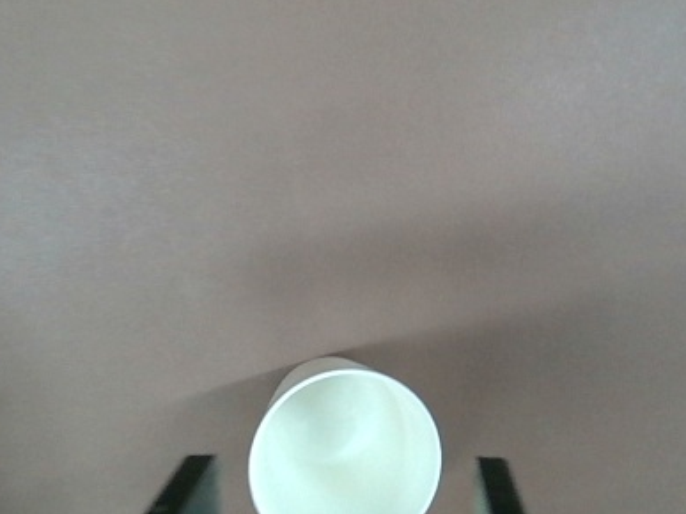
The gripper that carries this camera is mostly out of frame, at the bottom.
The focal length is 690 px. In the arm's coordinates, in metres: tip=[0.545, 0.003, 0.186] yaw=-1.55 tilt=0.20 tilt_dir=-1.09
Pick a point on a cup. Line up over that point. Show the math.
Cup: at (343, 465)
Where the gripper would land: (301, 375)
Error right in the image ≈ 0.018 m
Error up in the image ≈ -0.042 m
Image right, in the arm's axes = (cos(yaw), sin(yaw)) = (cos(-1.55), sin(-1.55)) = (0.021, -1.000)
Image up, in the arm's axes = (-sin(yaw), cos(yaw)) = (1.000, 0.021)
Move = error right × image right + error up × image up = 0.018 × (0.021, -1.000) + (-0.042) × (1.000, 0.021) = (-0.042, -0.019) m
Goal = tip + move = (0.545, 0.003) + (-0.042, -0.019) = (0.503, -0.016) m
Length of the move = √((-0.042)² + (-0.019)²) = 0.046 m
Lined up to begin with (within 0.02 m)? 0.046 ≥ 0.02, so no
